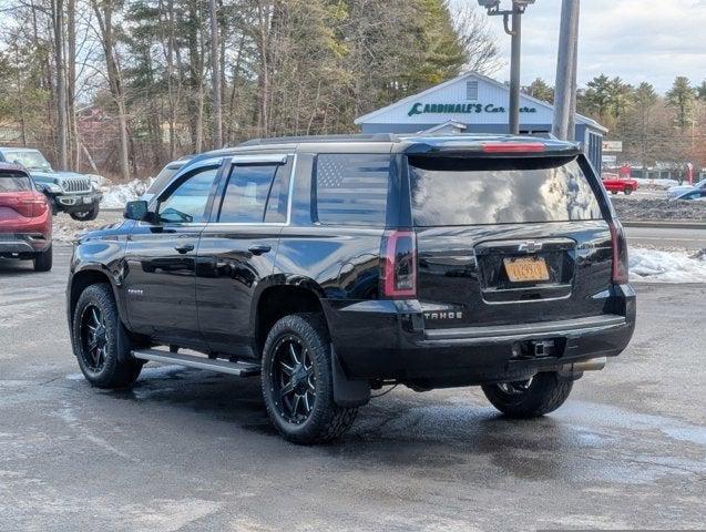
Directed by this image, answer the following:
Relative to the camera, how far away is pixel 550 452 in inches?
272

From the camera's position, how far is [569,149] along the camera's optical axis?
7102 millimetres

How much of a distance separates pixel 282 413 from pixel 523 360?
62.3 inches

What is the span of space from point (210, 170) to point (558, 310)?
275cm

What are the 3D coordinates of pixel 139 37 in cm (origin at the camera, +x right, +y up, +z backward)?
(-1078, 1154, -5866)

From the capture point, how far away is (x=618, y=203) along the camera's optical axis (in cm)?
3872

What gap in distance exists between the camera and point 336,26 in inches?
2408

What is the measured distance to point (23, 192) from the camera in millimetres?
17812

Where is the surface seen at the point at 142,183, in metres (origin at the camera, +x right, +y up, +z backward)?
(-8.60, 3.37, -47.50)

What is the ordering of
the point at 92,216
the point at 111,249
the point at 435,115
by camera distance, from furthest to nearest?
the point at 435,115, the point at 92,216, the point at 111,249

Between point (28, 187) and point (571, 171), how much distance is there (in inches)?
495

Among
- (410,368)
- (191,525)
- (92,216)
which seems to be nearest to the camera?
(191,525)

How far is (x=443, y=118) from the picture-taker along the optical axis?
175ft

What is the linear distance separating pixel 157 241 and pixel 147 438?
62.1 inches

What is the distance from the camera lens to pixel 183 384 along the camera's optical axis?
9.38 metres

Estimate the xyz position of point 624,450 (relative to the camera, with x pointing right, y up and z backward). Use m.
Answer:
(1.63, -1.11, -6.98)

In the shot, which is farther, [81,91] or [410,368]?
[81,91]

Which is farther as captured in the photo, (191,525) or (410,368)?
(410,368)

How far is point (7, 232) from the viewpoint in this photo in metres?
17.6

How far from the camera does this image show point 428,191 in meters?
6.65

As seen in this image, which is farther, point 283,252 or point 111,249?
point 111,249

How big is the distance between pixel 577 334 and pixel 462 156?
1242 mm

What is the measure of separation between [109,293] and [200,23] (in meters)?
50.6
